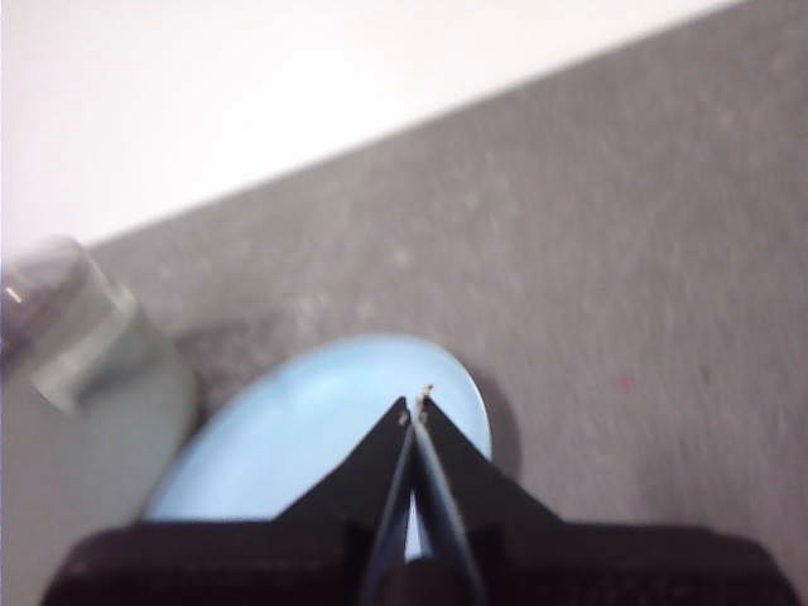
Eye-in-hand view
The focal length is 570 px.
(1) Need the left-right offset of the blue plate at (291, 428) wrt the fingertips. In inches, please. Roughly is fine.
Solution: 3 inches to the left.
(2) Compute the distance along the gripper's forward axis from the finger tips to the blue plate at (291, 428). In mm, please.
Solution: 196 millimeters.
